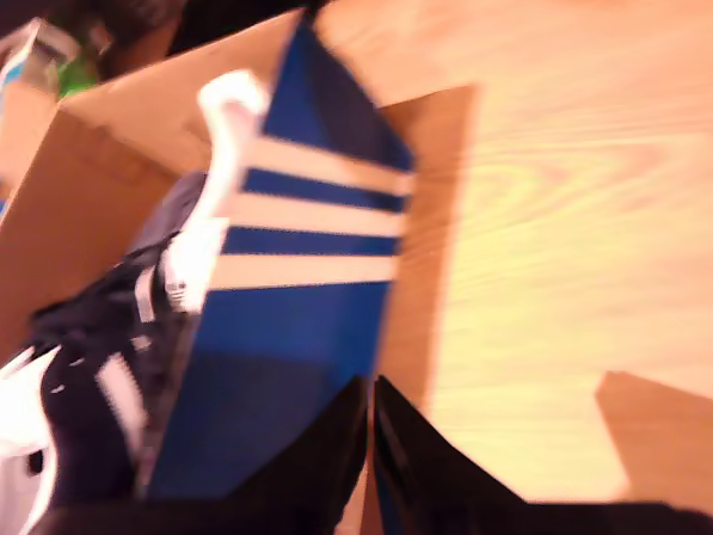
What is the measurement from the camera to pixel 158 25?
598 mm

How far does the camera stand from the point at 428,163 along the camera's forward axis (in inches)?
12.23

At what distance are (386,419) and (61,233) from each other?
0.290 metres

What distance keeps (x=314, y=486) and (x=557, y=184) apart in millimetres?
217

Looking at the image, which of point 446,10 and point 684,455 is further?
point 446,10

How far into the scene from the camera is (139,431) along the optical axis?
0.228 m

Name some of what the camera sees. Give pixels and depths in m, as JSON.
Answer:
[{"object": "shoe", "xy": [78, 381], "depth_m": 0.224}]

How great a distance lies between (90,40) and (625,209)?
58.1 centimetres

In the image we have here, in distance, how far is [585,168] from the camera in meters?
0.255

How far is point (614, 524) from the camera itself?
5.4 cm

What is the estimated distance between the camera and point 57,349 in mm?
231

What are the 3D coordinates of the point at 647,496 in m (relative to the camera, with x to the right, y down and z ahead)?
(0.100, 0.079, 0.186)

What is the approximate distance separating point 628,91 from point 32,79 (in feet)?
2.045

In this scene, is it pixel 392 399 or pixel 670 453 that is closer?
pixel 392 399

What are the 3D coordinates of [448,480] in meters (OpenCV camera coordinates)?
(0.014, 0.033, 0.083)

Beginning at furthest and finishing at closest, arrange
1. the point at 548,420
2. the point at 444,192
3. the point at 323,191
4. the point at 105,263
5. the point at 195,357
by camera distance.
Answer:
the point at 105,263
the point at 444,192
the point at 323,191
the point at 548,420
the point at 195,357

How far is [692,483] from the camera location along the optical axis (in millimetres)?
181

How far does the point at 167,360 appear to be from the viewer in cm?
21.4
